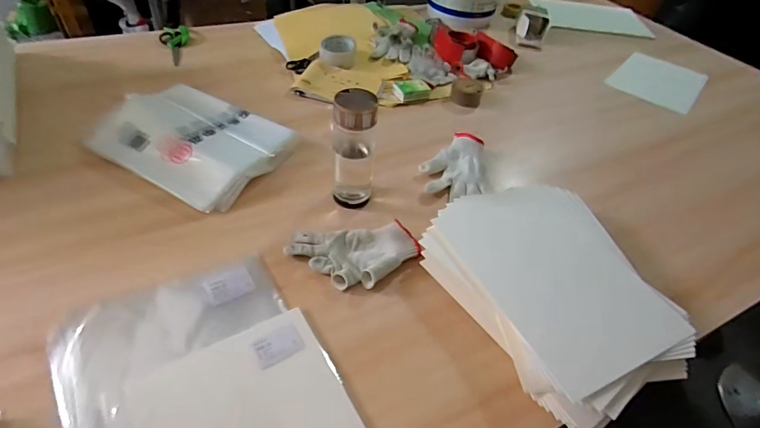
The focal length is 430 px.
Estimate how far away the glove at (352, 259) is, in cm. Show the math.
Edge pixels: (284, 253), (413, 237)
Real span ≈ 18.6 cm
Apparent span = √((413 - 284)² + (253 - 237)²) = 130 px
Distance from the camera = focal length × real span / apparent span = 430 × 18.6 / 130 = 61.5 cm
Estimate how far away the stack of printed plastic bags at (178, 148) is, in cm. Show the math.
Edge pixels: (124, 97), (272, 171)
Real span ≈ 29.2 cm
Apparent span = √((272 - 124)² + (171 - 97)²) = 165 px
Distance from the camera = focal length × real span / apparent span = 430 × 29.2 / 165 = 76.1 cm
